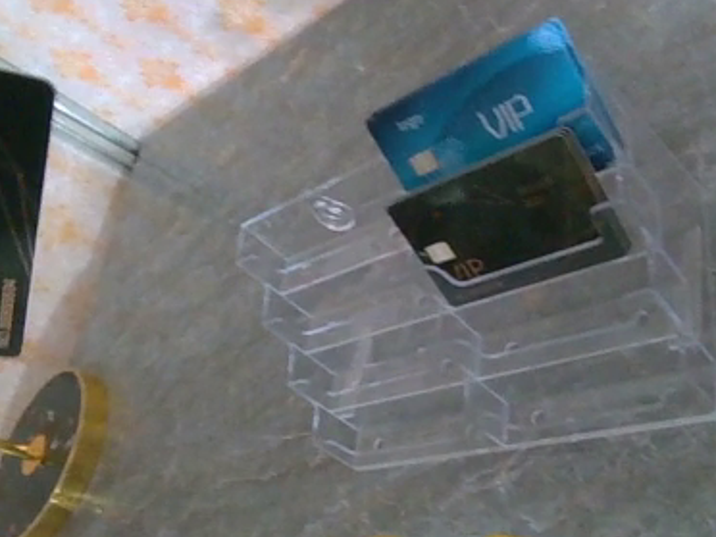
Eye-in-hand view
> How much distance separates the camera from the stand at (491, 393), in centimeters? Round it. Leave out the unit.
34
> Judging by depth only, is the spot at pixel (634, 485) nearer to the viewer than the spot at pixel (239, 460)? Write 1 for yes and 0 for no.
1
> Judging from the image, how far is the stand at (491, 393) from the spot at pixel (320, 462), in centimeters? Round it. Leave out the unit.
13
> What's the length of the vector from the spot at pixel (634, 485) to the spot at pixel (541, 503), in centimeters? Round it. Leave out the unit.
4
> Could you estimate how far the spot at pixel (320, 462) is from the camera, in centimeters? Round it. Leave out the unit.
42
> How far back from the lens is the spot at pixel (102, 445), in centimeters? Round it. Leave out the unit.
63
